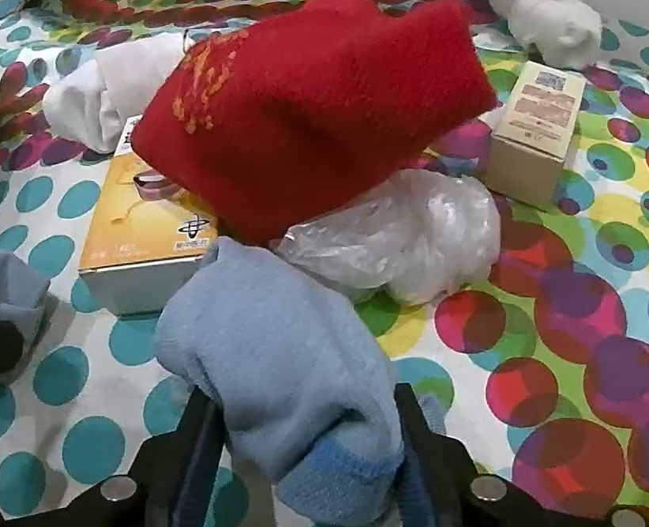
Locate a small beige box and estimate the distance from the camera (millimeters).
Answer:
(538, 131), 164 millimeters

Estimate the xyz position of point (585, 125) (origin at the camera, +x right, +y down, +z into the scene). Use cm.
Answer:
(12.8, -6.7, 20.6)

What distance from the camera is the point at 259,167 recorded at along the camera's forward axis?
0.408ft

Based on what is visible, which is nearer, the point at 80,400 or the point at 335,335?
the point at 335,335

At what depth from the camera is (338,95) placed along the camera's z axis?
10.3cm

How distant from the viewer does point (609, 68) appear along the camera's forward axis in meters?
0.23

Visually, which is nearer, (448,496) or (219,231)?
(448,496)

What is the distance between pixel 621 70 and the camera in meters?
0.23

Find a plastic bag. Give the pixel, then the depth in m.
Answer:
[399, 234], 0.138 m

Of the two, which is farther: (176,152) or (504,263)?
(504,263)

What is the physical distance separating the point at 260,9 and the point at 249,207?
0.24 metres

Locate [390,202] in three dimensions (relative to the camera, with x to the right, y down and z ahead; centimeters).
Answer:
(1.9, -1.8, 13.9)

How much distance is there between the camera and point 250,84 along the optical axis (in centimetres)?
11.0

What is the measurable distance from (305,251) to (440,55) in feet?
0.22

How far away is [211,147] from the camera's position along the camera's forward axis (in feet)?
0.40

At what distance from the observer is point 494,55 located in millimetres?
244

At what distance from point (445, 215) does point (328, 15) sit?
6.7 centimetres

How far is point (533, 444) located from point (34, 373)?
177 mm

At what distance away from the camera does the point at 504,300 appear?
0.16 m
